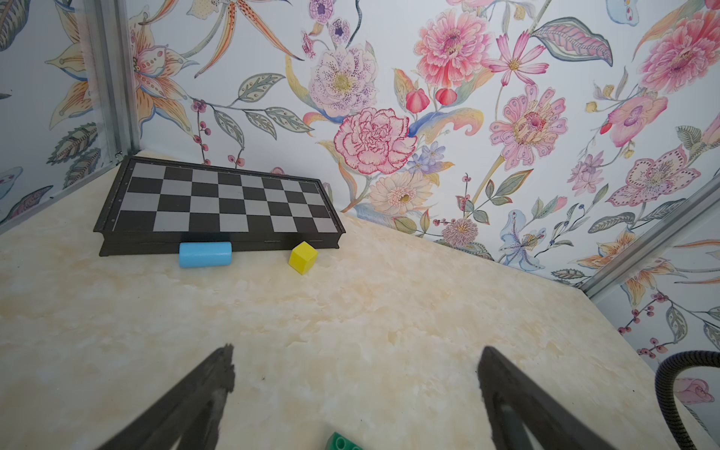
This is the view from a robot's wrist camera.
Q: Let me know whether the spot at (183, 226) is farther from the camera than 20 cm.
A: yep
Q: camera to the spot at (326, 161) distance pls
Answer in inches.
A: Measured from the camera, the spot at (326, 161) is 20.2 in away.
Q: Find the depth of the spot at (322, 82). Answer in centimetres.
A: The spot at (322, 82) sits 43.8 cm from the camera.
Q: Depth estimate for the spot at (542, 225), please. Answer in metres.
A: Measured from the camera, the spot at (542, 225) is 0.622 m away.
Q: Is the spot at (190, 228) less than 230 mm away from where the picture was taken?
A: nope
